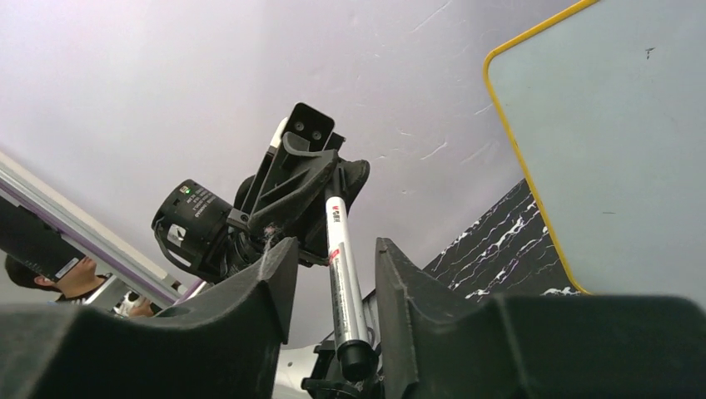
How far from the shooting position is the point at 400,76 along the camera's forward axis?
2.107 feet

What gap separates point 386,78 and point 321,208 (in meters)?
0.485

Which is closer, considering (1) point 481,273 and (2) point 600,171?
(2) point 600,171

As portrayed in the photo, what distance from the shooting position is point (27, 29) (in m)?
0.574

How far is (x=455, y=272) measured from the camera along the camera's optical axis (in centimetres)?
61.6

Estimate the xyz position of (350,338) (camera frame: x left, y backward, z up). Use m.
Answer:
(0.001, -0.114, -0.043)

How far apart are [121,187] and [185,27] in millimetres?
309

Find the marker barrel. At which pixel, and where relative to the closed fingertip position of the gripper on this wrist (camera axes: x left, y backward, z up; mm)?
(344,274), offset (-4, 16, -9)

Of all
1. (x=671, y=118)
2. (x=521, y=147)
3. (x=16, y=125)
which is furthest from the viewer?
(x=16, y=125)

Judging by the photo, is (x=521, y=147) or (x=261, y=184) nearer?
(x=261, y=184)

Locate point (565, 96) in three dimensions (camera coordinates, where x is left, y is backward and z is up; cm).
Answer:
(-17.0, -28.6, 8.5)

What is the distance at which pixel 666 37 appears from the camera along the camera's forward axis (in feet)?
0.726

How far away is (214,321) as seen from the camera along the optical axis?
0.063m

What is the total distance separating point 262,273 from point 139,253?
0.722 meters

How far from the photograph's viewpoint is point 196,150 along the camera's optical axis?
25.62 inches

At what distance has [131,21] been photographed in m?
0.582

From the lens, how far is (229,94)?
0.628m

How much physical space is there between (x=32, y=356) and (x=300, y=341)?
814mm
